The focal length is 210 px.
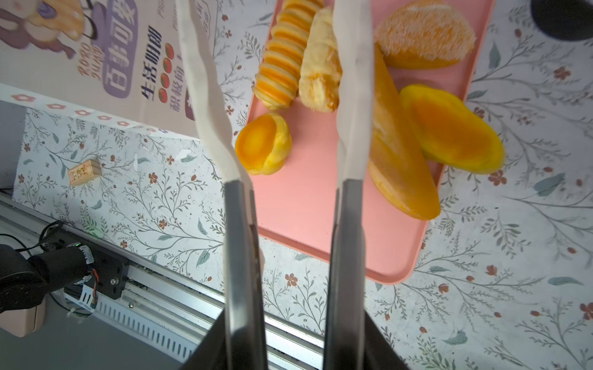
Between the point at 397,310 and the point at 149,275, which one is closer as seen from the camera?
the point at 397,310

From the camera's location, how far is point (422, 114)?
0.231 m

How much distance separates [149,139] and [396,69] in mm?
405

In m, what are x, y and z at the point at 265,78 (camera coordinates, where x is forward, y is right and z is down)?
(0.269, -0.038, -0.124)

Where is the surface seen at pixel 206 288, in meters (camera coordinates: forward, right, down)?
(0.336, -0.143, 0.165)

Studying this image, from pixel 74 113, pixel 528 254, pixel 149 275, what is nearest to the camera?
pixel 74 113

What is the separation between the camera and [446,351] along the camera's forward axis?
25.8 centimetres

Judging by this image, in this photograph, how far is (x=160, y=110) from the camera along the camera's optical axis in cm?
23.9

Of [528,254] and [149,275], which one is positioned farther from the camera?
[149,275]

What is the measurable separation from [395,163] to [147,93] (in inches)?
10.75

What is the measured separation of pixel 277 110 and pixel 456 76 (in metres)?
0.232

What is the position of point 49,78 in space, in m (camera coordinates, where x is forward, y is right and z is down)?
(0.156, -0.185, -0.072)

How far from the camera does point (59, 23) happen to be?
155 millimetres

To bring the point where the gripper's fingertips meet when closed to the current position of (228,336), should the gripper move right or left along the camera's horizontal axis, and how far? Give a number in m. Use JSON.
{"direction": "left", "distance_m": 0.018}

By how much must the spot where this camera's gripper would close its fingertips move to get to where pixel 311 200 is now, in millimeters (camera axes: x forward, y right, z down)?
(201, 26, -23)

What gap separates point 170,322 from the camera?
34.9 centimetres

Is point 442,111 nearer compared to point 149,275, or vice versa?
point 442,111

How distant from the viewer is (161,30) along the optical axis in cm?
22.4

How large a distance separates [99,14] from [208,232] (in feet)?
0.878

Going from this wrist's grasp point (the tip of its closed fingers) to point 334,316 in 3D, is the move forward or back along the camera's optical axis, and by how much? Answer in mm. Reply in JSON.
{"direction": "back", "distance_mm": 38}

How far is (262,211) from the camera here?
1.023 feet

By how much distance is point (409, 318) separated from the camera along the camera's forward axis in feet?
0.881

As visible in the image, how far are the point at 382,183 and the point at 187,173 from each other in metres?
0.300

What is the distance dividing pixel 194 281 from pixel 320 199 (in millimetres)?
248

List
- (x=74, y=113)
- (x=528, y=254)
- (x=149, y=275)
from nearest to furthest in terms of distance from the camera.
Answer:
(x=74, y=113) → (x=528, y=254) → (x=149, y=275)

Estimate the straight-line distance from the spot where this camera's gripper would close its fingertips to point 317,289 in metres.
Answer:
0.226

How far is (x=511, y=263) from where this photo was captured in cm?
24.4
